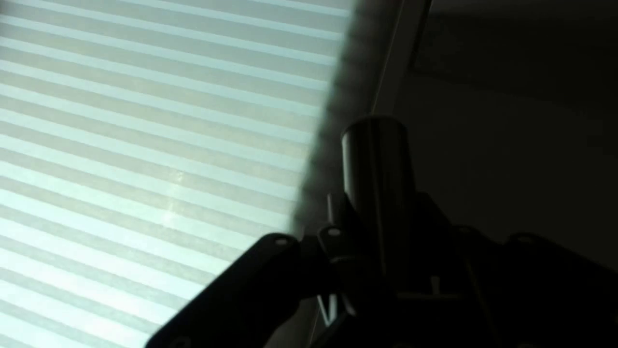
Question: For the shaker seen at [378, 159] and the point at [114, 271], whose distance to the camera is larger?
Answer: point at [114, 271]

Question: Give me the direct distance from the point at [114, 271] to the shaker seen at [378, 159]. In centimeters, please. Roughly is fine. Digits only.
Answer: 67

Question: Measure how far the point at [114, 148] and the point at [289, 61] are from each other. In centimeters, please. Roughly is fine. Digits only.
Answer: 39

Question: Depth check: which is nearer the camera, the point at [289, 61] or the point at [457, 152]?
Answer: point at [457, 152]

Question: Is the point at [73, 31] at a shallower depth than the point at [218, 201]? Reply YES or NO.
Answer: NO.

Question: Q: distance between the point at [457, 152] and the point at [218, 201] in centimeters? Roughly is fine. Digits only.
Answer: 43

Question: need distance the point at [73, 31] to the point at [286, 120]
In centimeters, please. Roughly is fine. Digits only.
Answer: 53

